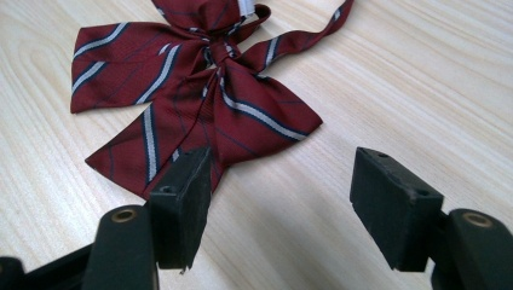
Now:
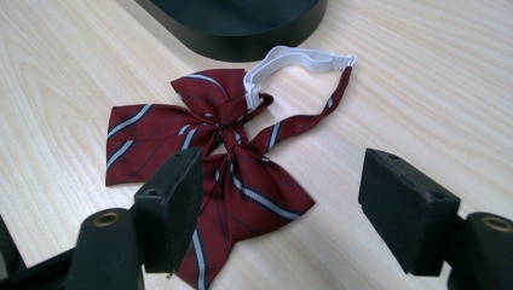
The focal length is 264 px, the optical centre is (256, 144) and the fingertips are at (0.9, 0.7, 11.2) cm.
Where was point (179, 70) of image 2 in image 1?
out of view
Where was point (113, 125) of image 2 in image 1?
[79, 44]
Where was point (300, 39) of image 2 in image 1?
out of view
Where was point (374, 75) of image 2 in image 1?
out of view
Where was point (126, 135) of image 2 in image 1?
[96, 56]
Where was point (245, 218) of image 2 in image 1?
[238, 137]
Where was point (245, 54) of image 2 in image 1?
out of view
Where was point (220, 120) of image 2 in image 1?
[208, 31]
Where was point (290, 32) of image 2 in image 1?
out of view
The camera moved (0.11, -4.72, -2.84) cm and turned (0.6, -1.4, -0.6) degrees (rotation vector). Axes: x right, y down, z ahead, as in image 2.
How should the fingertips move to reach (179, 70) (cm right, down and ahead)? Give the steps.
Same point in image 1: out of view, so can't triangulate
Depth by eye ~ 22.4 cm
Right of the camera = (x - centre x) * depth / focal length = (179 - 256) * 22.4 / 264 = -6.5 cm
Down from the camera = (y - centre y) * depth / focal length = (70 - 144) * 22.4 / 264 = -6.3 cm
From the fingertips = (right, down, depth) - fingertips = (-6.5, -6.3, 22.4) - (0.9, 0.7, 11.2) = (-7.4, -7.0, 11.2) cm
Between the fingers? no
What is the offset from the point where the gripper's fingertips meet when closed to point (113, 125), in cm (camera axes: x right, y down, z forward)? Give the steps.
Same point in image 1: (79, 44)
Lens distortion: small
Without the rotation = (79, 44) rotated by (-0.6, 1.4, 0.6) degrees = (90, 47)
Parallax in y = 47 - 125 = -78 px
Pixels from centre = 47 - 144 = -97 px
Depth = (focal length * move down - pixels from centre * move ahead) / parallax = (264 * (-4.72) - (-97) * (-2.84)) / (-78) = (-1246.08 - 275.48) / (-78) = -1521.56 / (-78) = 19.5 cm
Right of the camera = (x - centre x) * depth / focal length = (113 - 256) * 19.5 / 264 = -10.6 cm
Down from the camera = (y - centre y) * depth / focal length = (125 - 144) * 19.5 / 264 = -1.4 cm
From the fingertips = (right, down, depth) - fingertips = (-10.6, -1.4, 19.5) - (0.9, 0.7, 11.2) = (-11.5, -2.1, 8.3) cm
Between the fingers? no
